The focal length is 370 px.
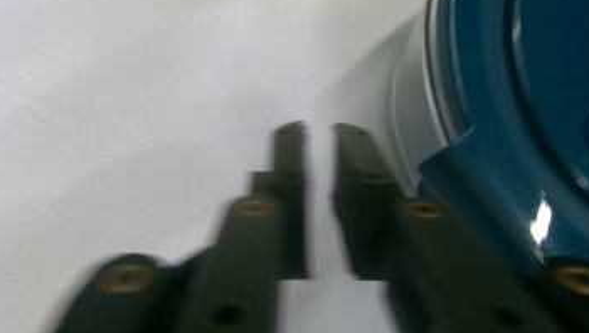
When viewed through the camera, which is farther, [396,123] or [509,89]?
[396,123]

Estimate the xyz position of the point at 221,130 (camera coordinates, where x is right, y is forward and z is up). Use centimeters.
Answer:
(-2.9, 14.4, 1.4)

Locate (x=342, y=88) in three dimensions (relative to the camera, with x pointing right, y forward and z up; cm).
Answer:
(2.1, 15.9, 3.4)

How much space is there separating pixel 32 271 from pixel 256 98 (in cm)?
10.0

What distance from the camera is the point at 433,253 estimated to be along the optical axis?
6.4 cm

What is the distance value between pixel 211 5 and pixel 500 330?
15.1 centimetres

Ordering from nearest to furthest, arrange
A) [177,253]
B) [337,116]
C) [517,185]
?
[517,185] < [177,253] < [337,116]

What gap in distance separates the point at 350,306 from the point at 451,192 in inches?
3.00

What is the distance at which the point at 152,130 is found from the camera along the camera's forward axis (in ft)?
0.454

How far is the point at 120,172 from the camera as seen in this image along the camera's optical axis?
133 millimetres

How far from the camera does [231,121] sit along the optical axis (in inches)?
5.74

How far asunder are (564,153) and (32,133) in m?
0.168

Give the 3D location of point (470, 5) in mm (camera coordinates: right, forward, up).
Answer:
(48, 98, 44)

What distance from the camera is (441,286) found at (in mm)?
57

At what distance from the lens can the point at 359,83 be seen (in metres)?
0.162

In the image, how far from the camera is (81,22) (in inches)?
5.51

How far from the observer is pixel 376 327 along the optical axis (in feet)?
0.473

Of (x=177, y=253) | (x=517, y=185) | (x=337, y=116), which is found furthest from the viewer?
(x=337, y=116)

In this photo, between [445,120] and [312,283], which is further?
[312,283]

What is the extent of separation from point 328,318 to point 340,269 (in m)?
0.019

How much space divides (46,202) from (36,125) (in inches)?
1.12

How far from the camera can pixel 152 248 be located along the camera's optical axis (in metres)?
0.131

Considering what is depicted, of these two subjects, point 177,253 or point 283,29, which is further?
point 283,29
